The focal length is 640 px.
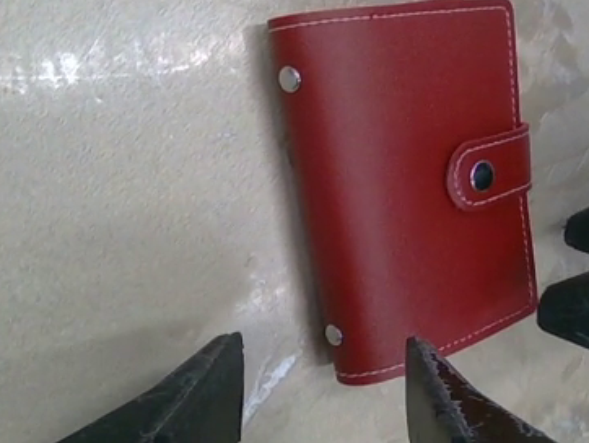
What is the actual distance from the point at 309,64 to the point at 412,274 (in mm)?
66

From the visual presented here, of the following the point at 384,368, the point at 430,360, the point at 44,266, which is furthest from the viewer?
the point at 384,368

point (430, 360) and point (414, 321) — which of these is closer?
point (430, 360)

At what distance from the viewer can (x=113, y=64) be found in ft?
0.52

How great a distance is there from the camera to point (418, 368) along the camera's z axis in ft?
0.39

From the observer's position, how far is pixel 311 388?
0.638 feet

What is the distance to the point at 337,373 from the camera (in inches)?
7.33

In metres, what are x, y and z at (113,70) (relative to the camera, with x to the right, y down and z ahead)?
(-0.043, -0.036, 0.159)

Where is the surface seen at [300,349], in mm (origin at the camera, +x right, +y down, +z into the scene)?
(2, 39, 191)

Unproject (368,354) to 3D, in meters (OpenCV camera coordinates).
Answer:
(0.021, 0.038, 0.180)

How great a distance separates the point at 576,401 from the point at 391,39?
177 millimetres

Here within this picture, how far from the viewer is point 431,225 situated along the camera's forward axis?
7.25 inches

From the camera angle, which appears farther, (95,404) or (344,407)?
(344,407)

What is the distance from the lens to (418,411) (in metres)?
0.11

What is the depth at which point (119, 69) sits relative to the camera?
16.0cm

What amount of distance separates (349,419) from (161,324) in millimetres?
71

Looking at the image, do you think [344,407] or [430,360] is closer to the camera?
[430,360]

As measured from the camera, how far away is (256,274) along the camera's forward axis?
18.2cm

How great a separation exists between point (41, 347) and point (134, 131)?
0.188 ft

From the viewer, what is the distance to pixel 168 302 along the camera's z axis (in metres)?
0.17

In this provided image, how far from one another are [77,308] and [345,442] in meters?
0.10

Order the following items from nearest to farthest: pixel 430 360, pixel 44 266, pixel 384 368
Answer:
pixel 430 360 < pixel 44 266 < pixel 384 368

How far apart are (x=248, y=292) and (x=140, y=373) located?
36mm
